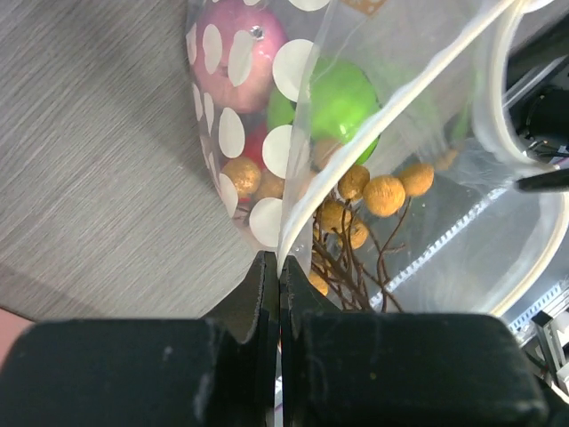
Q: Could you estimate how much farther the surface at (548, 355) is from the camera than the surface at (493, 155)?
A: 33.9cm.
Q: Could you estimate how much farther the surface at (539, 297) is from the camera than the surface at (392, 260)?
A: 21.9cm.
Q: Could you estimate how much farther the surface at (60, 181) is from the camera than the surface at (502, 364)?
A: 25.6cm.
Q: the depth at the surface at (300, 277)?
A: 11.0cm.
Q: Could you work out the distance between the surface at (502, 364) and the surface at (539, 297)?
A: 84.7cm.
Q: Estimate, in the real 3D scene, the distance from the surface at (392, 260) to the surface at (493, 155).
A: 18.7cm.
Q: What distance is there between the surface at (548, 355) and the surface at (300, 277)?
A: 94.2cm.
